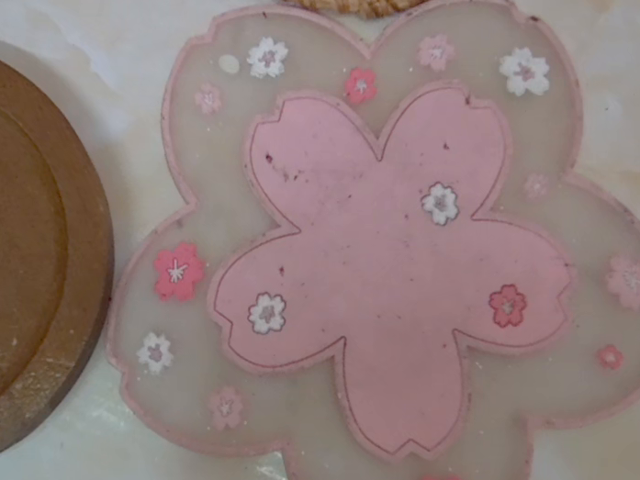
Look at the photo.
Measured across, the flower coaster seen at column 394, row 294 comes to 14.9 centimetres.
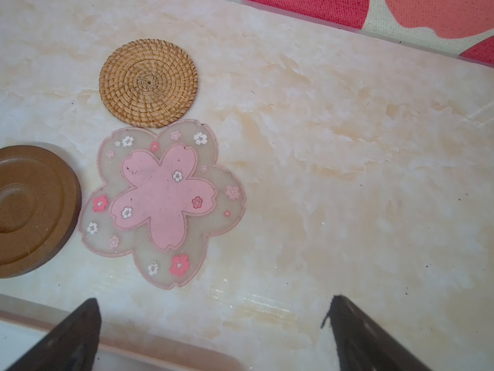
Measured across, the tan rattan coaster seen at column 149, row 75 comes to 10.7 centimetres.
